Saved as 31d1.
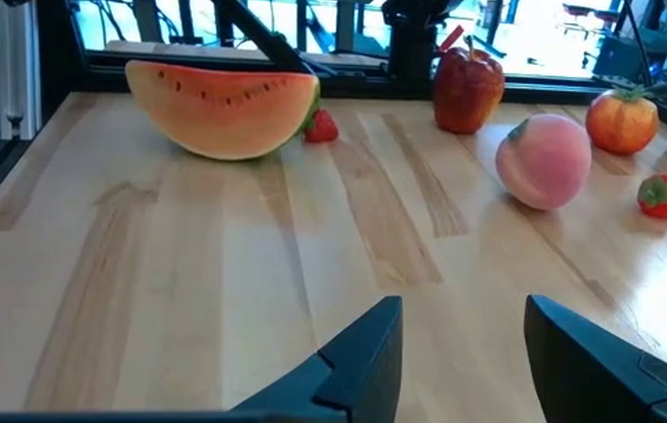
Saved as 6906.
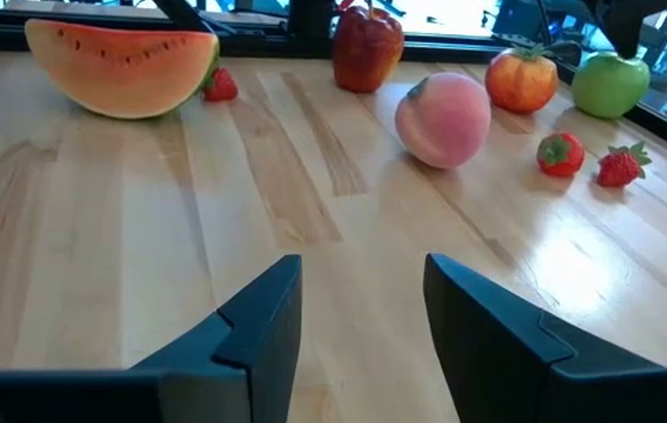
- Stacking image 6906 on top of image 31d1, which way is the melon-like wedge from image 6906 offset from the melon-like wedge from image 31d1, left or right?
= left
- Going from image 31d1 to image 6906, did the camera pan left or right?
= right
